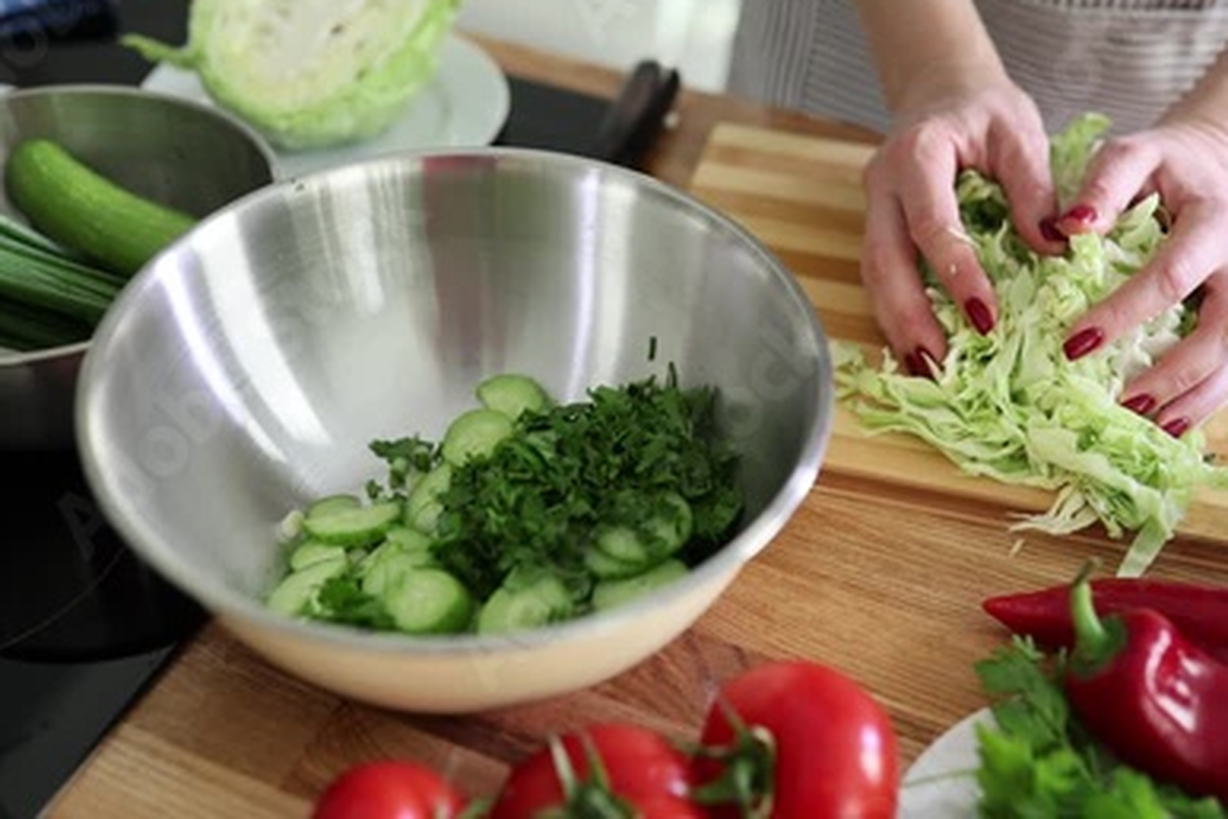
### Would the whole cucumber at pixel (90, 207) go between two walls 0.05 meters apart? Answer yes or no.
Yes.

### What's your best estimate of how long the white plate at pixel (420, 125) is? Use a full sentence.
In the real world, the longest dimension of the white plate at pixel (420, 125) is about 18.8 centimeters.

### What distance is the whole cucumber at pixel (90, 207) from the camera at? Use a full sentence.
The range from the camera to the whole cucumber at pixel (90, 207) is 97.7 centimeters.

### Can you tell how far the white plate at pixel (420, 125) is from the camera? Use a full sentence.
The white plate at pixel (420, 125) sits 112.5 centimeters from the camera.

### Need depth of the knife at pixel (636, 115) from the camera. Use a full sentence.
The camera is separated from the knife at pixel (636, 115) by 111.7 centimeters.

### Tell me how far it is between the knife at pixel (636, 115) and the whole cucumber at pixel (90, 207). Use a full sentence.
The whole cucumber at pixel (90, 207) lies at a distance from the knife at pixel (636, 115) of about 28.2 centimeters.

